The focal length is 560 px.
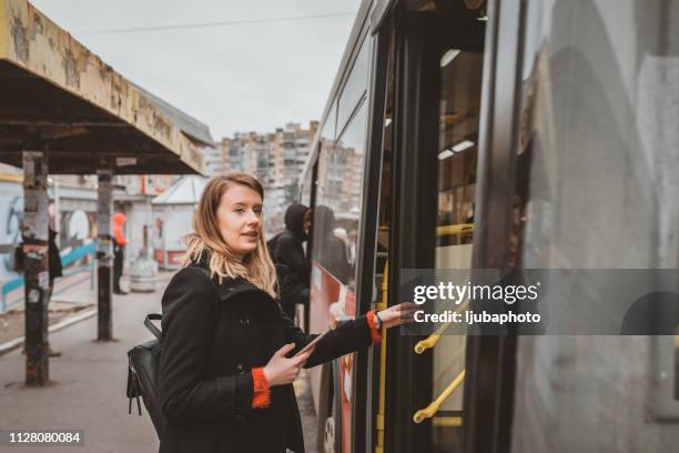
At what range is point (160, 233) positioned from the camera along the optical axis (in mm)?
20922

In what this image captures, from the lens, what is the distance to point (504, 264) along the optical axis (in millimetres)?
1088

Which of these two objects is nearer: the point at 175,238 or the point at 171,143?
the point at 171,143

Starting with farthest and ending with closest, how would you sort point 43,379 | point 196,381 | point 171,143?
1. point 171,143
2. point 43,379
3. point 196,381

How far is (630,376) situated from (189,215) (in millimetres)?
20679

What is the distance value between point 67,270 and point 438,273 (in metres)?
17.6

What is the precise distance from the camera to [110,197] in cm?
876

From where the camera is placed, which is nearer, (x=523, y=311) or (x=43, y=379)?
(x=523, y=311)

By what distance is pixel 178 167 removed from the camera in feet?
33.0

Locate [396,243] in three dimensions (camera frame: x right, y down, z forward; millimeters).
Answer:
(238, 72, 2316)

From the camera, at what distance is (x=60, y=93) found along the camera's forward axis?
5191 millimetres

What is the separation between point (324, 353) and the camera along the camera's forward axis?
6.73 ft

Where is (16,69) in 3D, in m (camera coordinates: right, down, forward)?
(-2.23, -1.08, 3.84)

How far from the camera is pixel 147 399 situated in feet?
6.18

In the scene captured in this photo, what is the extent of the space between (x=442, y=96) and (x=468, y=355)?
147 cm

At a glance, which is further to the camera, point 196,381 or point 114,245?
point 114,245

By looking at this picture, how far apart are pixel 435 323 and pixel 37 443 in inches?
169

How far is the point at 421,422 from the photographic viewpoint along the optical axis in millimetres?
2332

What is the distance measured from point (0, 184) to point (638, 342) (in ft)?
42.1

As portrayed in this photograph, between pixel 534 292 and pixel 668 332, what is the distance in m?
0.23

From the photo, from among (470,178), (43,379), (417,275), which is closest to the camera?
(417,275)

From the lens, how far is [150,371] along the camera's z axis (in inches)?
73.3

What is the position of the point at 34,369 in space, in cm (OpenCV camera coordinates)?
(-337, 158, 614)
